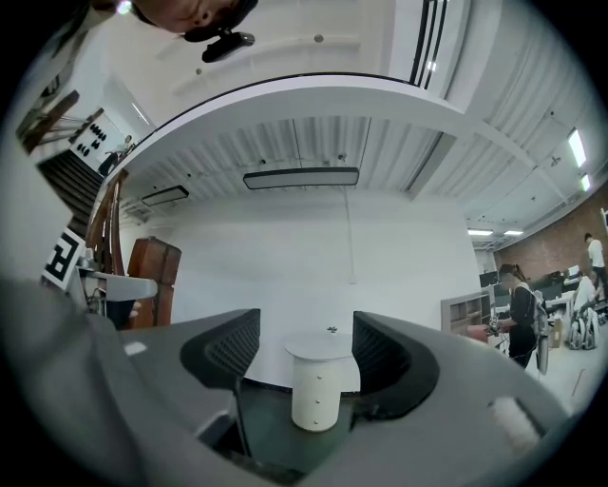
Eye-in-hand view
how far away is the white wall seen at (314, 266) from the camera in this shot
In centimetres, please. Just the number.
154.6

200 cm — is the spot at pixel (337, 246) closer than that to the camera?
Yep.

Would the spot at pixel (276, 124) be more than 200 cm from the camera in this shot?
Nope.

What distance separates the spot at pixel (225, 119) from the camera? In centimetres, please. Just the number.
82.3

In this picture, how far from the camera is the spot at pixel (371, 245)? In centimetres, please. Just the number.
156.4

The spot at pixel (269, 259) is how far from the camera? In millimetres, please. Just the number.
1626

